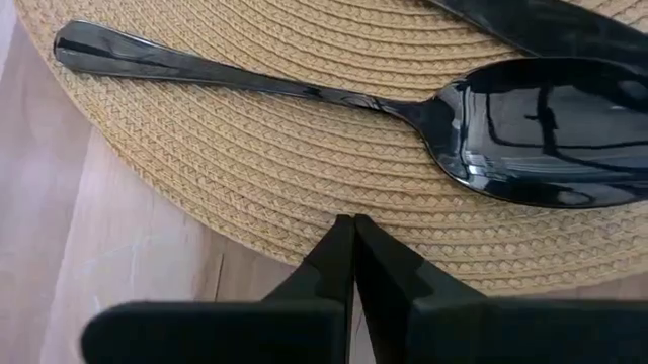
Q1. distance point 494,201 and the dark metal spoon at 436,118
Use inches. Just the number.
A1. 1.2

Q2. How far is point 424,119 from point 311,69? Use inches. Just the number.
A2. 1.6

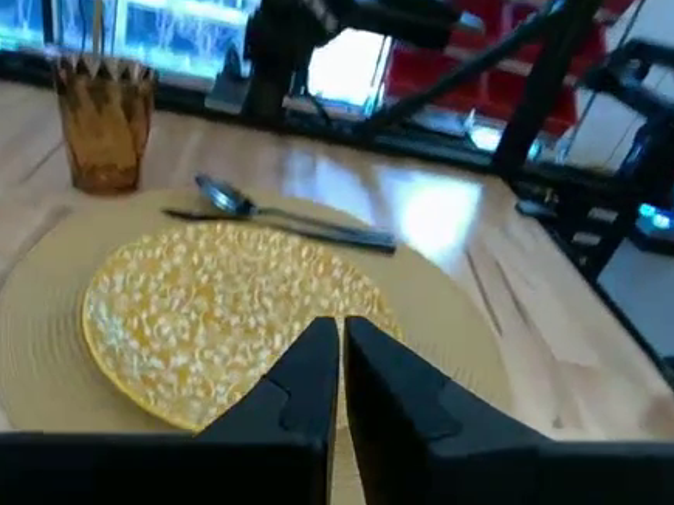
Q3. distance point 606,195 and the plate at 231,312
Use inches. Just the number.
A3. 23.1

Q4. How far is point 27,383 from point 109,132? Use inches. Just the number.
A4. 9.2

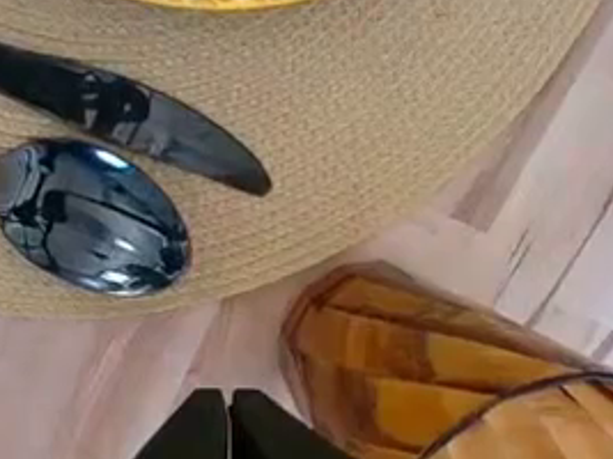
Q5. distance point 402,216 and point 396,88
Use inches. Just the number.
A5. 1.8

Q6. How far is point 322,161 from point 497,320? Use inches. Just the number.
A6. 3.1

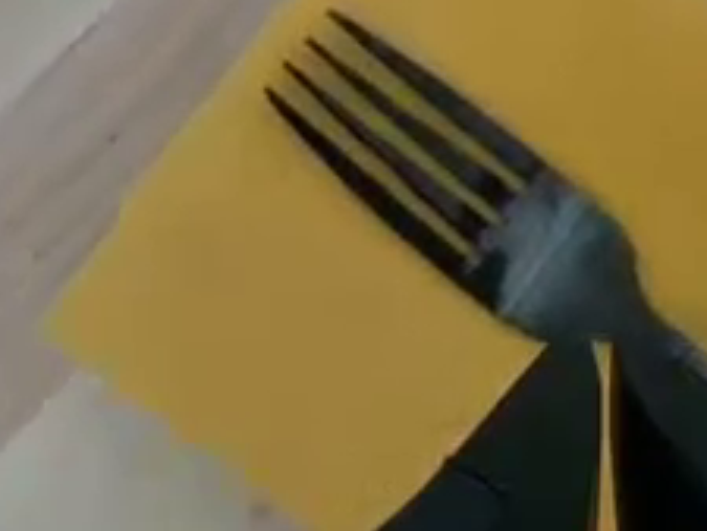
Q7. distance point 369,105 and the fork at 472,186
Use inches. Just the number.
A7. 0.9

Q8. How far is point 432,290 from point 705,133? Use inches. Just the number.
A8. 2.1

